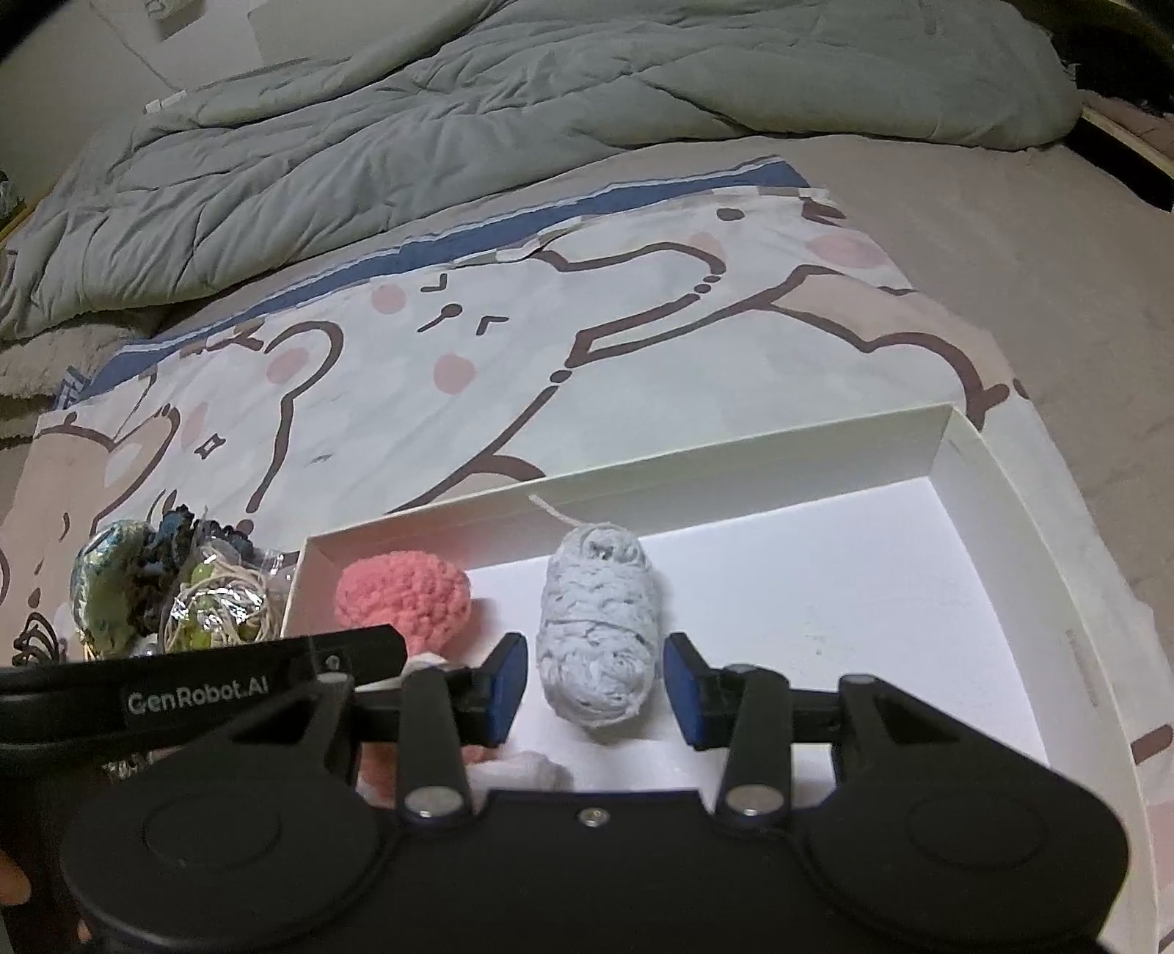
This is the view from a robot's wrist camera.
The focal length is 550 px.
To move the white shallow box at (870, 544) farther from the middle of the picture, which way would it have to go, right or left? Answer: right
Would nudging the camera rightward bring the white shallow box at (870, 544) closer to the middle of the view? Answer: yes
